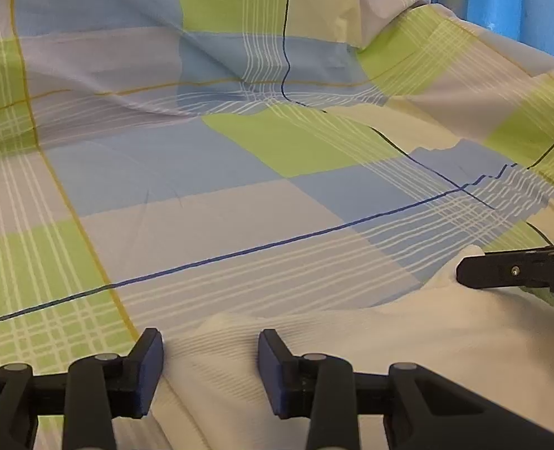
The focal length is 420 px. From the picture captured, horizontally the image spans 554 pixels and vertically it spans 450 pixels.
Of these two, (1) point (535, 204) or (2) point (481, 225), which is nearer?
(2) point (481, 225)

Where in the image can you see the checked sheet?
(164, 196)

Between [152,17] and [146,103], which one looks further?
[146,103]

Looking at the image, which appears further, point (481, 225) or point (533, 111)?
point (533, 111)

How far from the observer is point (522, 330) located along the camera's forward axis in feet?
0.64

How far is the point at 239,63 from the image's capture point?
0.47 meters

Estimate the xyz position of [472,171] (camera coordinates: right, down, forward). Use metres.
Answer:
(0.227, -0.062, 0.438)

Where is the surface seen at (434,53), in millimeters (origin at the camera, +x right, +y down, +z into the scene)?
(248, -260, 567)

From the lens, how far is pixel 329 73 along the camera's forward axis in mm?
591

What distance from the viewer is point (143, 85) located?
0.39 metres

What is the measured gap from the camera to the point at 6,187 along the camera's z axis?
273mm

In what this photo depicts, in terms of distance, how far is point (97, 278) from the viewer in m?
0.21

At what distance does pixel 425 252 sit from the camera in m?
0.29

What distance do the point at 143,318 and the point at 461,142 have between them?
18.56 inches

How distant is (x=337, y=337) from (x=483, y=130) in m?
0.47

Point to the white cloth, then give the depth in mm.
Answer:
[442,333], 188 mm

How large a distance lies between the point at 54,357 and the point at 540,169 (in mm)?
578

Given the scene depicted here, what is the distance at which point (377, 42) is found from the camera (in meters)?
0.62

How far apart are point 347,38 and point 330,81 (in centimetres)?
7.7
